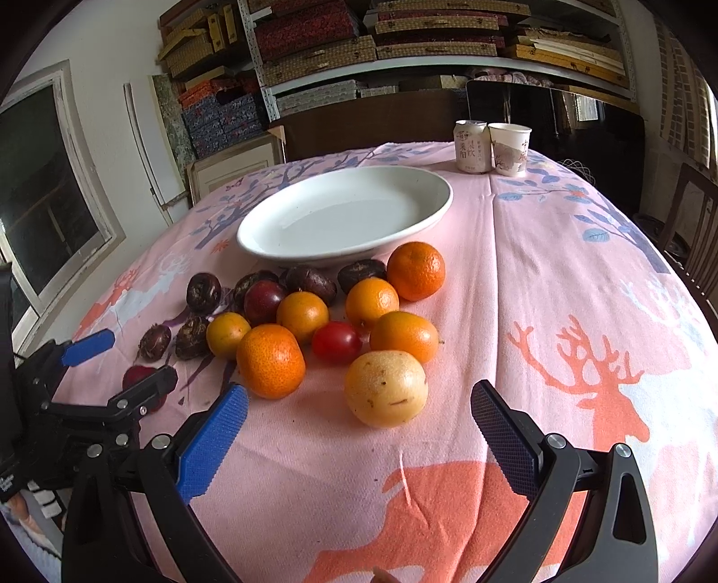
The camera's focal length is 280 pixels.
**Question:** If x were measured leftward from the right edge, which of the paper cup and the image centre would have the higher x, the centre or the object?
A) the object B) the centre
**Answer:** B)

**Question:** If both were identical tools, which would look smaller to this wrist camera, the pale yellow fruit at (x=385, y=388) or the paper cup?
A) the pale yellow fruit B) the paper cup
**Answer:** B)

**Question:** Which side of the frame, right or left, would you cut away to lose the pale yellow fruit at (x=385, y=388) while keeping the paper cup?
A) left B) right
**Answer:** A)

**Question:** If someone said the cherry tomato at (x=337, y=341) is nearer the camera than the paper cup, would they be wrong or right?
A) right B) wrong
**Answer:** A)

